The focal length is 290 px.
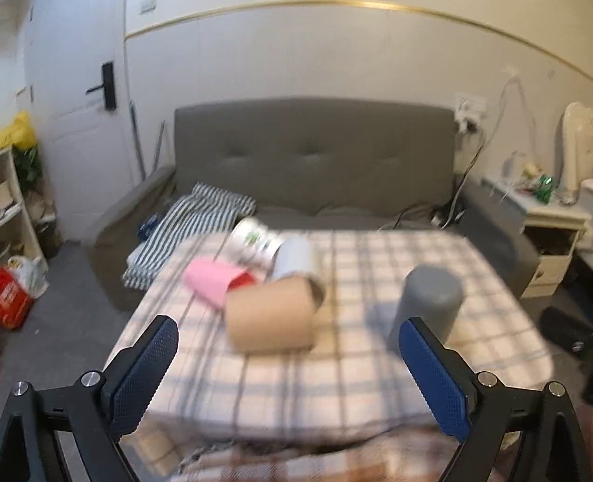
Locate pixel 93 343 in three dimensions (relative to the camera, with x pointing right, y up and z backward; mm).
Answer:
(-805, -412, -878)

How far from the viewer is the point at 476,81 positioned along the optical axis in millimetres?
920

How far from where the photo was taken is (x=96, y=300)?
3.605 feet

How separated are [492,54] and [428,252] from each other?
1.101 metres

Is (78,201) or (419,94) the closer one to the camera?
(419,94)

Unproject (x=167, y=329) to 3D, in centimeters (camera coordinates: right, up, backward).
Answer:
(-4.9, -3.4, -9.8)

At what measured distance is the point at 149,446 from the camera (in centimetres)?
24.1

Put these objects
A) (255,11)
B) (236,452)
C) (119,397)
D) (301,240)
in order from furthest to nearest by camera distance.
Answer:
(255,11), (301,240), (236,452), (119,397)

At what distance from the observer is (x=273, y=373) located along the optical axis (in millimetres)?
289

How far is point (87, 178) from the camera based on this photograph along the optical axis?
1.327 metres

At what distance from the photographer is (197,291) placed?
1.225 ft

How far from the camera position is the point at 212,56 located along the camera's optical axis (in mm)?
989

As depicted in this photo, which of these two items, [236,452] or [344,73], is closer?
[236,452]

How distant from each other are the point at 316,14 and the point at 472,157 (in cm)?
90.6

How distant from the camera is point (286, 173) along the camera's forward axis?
1.082 m

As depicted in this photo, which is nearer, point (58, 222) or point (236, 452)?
point (236, 452)

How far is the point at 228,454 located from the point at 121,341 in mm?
219

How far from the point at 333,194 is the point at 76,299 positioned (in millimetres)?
1320

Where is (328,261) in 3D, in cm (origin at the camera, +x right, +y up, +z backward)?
(5.4, -3.4, -48.0)

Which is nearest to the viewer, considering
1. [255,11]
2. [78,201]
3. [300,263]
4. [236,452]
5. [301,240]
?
[236,452]

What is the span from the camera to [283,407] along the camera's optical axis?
25.0 centimetres

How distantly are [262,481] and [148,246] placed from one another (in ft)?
2.738

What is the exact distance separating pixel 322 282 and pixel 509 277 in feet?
2.158
